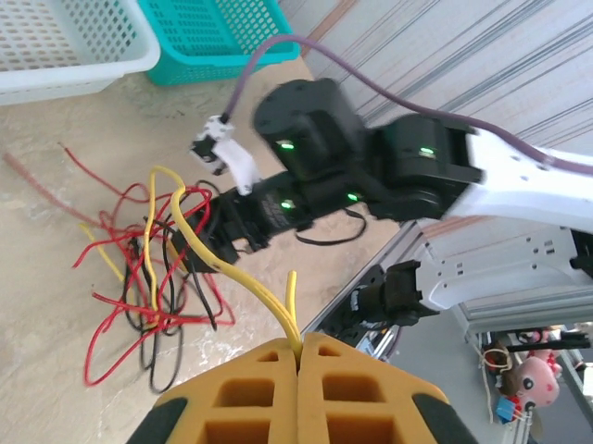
Operator: What's the range from the camera to the point at (577, 276)? Tell me briefly.
Robot: Maybe 14.8 inches.
Operator: I'm wondering how far the point at (294, 339) is from the point at (387, 31). Tell me briefly.
Robot: 31.0 inches
Operator: Where along the depth axis is the point at (387, 31), counting from the camera? Tell me briefly.
Robot: Maybe 28.7 inches.
Operator: How far off is the point at (294, 339) from whoever took this picture? Tell me briefly.
Robot: 3.3 inches, roughly.
Operator: camera to the point at (153, 352) distance pls
Tell me briefly.
Robot: It's roughly 15.8 inches from the lens.
Operator: Estimate depth: the point at (518, 346). Tell me briefly.
Robot: 34.5 inches.
Operator: Which sits in front relative to the camera, the point at (28, 347) or the point at (56, 18)? Tell me briefly.
Robot: The point at (28, 347), I think.
Operator: How far are the point at (153, 352) and the point at (56, 18) from each other? Tell me briefly.
Robot: Estimated: 17.0 inches.
